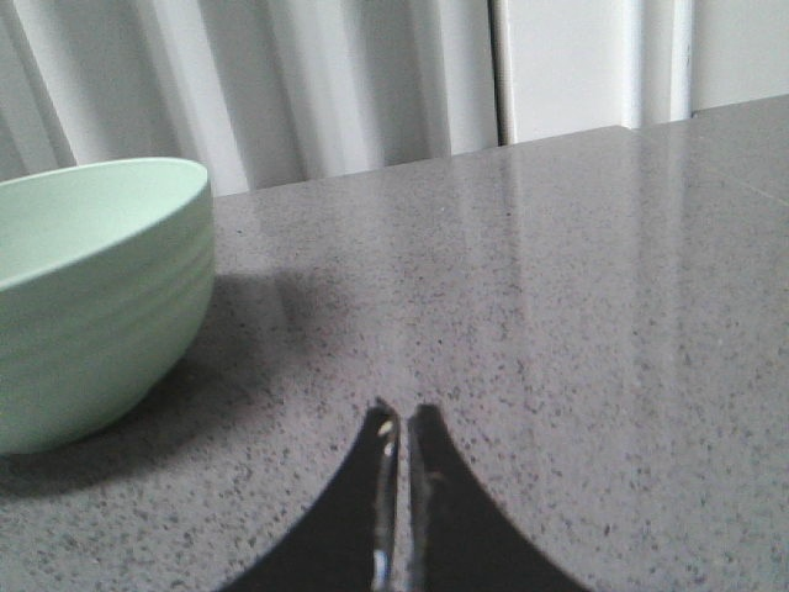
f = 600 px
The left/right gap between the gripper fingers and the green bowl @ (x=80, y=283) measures 11 centimeters left.
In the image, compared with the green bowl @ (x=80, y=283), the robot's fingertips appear lower.
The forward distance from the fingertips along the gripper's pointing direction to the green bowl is 11 centimeters.
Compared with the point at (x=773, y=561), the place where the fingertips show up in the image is higher.
